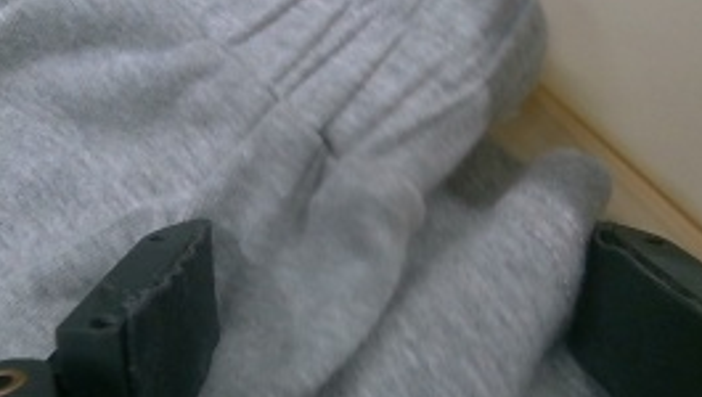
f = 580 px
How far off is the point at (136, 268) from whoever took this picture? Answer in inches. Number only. 3.0
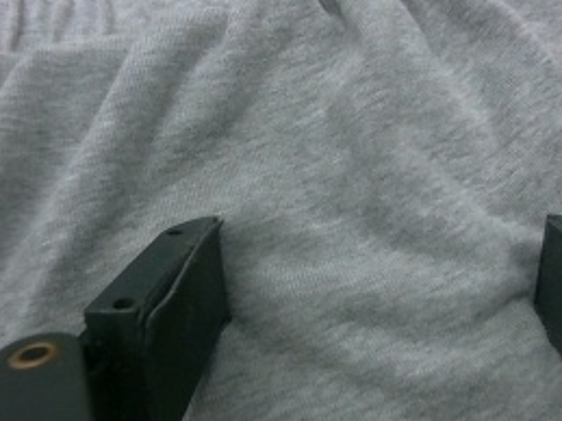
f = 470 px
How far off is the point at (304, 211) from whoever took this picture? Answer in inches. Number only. 4.0
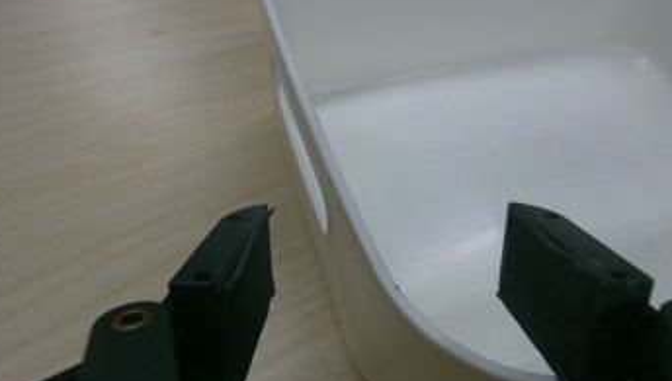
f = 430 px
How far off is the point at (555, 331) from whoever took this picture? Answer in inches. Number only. 3.1
